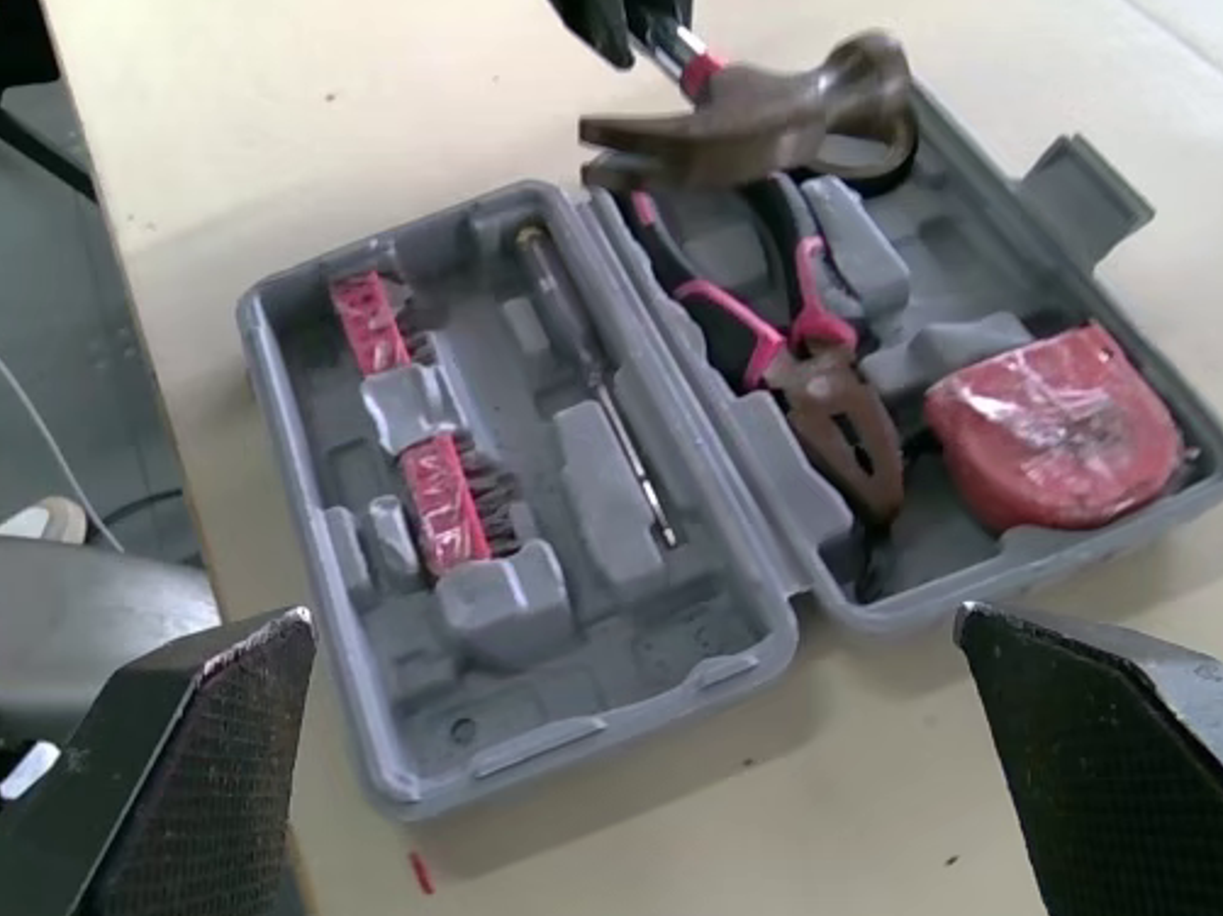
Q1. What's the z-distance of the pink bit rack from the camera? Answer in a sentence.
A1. Seen from the camera, the pink bit rack lies at a depth of 11.4 in.

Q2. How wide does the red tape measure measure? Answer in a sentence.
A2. Edge to edge, the red tape measure spans 2.3 in.

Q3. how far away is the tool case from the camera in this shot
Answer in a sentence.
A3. In this image, the depth of the tool case is roughly 9.3 in.

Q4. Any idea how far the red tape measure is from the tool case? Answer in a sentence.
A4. distance from the red tape measure to the tool case is roughly 6.7 in

